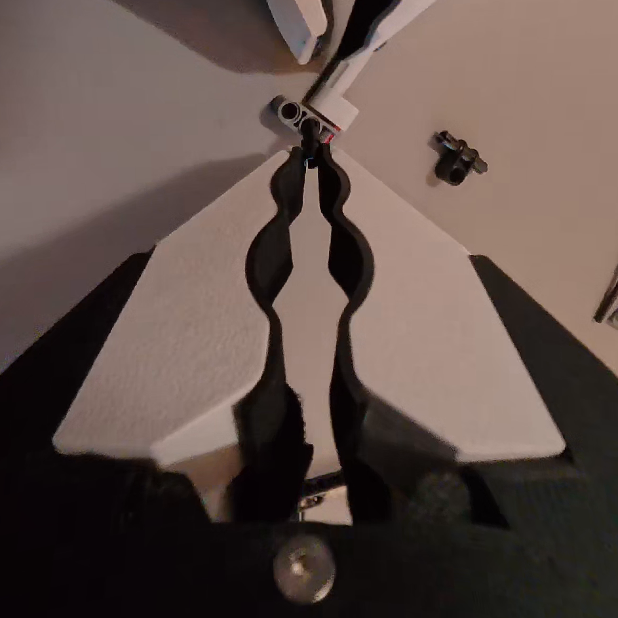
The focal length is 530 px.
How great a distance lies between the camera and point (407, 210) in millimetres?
105

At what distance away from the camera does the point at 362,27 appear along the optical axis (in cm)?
11.8

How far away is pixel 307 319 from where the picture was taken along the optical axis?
0.658 ft

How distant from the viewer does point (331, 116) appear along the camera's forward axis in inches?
6.06

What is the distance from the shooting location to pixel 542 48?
0.168m

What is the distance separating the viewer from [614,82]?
185mm

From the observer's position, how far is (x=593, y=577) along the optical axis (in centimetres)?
5.5

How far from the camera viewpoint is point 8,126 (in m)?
0.132

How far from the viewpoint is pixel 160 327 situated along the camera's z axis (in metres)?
0.082
